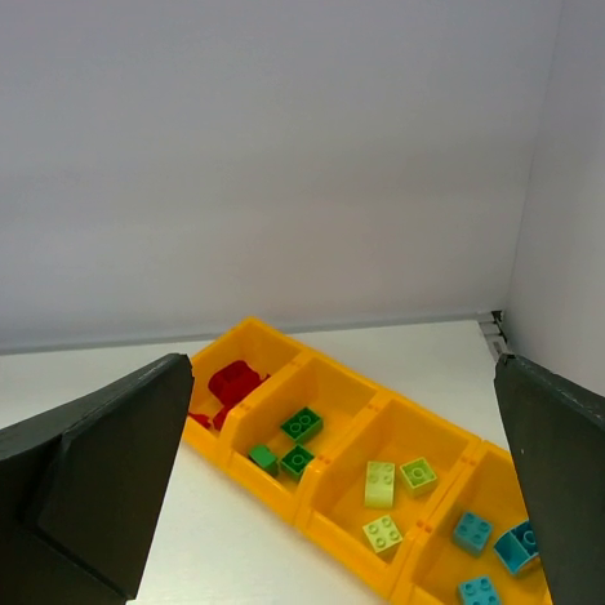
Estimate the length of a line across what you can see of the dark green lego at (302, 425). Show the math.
True span ≈ 4.3 cm
Opposite edges: (289, 436), (317, 415)
Span in the image = √((317 - 289)² + (436 - 415)²) = 35 px
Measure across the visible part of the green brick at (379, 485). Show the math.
True span ≈ 5.0 cm
Opposite edges: (378, 508), (381, 461)
Span in the image = √((381 - 378)² + (508 - 461)²) = 47 px
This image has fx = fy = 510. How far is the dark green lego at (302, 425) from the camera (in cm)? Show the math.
Depth = focal length · true span / span in the image = 510 · 4.3 / 35 = 62.7 cm
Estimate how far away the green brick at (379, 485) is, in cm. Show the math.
Depth = focal length · true span / span in the image = 510 · 5.0 / 47 = 54.3 cm
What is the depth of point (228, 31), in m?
0.584
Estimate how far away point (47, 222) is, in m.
0.705
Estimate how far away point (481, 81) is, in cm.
63.6
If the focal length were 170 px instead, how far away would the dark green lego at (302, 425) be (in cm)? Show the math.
Depth = focal length · true span / span in the image = 170 · 4.3 / 35 = 20.9 cm
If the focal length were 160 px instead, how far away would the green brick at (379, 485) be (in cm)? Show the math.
Depth = focal length · true span / span in the image = 160 · 5.0 / 47 = 17.0 cm
